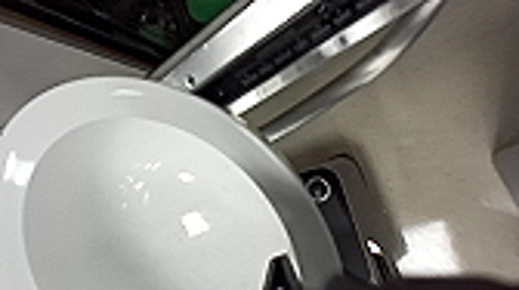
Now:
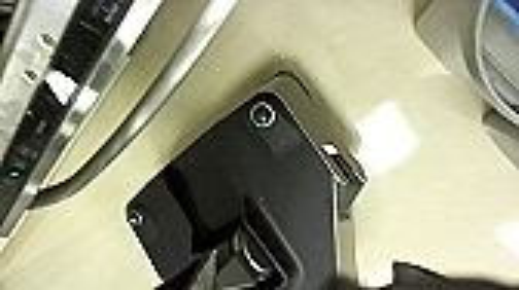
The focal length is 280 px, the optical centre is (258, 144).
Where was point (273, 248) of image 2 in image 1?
out of view
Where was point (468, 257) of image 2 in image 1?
out of view
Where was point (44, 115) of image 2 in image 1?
moved
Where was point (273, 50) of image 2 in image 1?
[342, 132]
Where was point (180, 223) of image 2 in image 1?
hidden
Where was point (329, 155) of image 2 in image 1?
[371, 253]
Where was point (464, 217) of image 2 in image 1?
out of view
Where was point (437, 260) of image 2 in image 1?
out of view
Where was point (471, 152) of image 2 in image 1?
out of view
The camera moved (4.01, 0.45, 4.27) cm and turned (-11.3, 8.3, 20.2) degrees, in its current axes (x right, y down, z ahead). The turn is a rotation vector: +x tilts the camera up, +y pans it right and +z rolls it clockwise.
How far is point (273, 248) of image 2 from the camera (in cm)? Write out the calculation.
In image 1: out of view, so can't triangulate
Estimated depth ≈ 63.6 cm
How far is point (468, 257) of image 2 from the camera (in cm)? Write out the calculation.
In image 1: out of view, so can't triangulate
Estimated depth ≈ 80.1 cm
